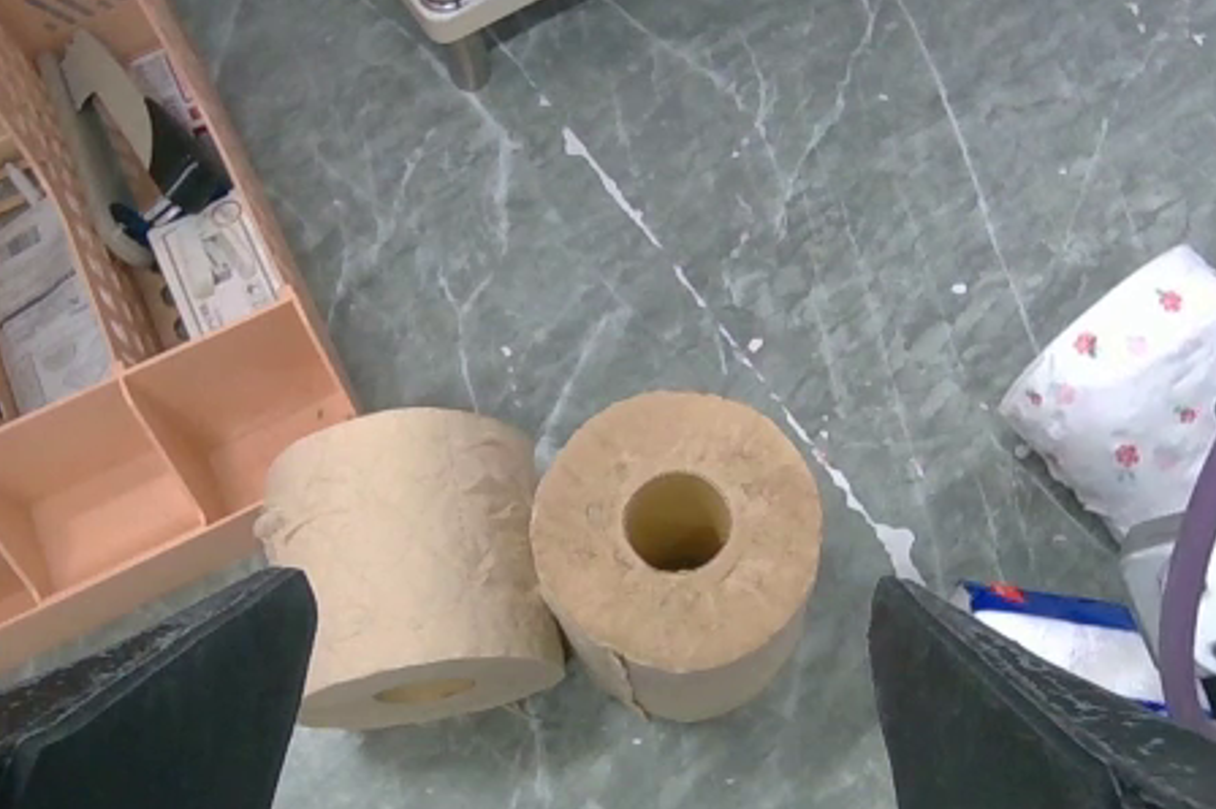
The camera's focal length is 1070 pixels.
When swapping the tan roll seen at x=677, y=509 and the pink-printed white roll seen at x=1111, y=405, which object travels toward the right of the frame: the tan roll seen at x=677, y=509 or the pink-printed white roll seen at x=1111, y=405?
The tan roll.
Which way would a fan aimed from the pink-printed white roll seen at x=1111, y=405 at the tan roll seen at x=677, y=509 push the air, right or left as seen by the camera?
Left.
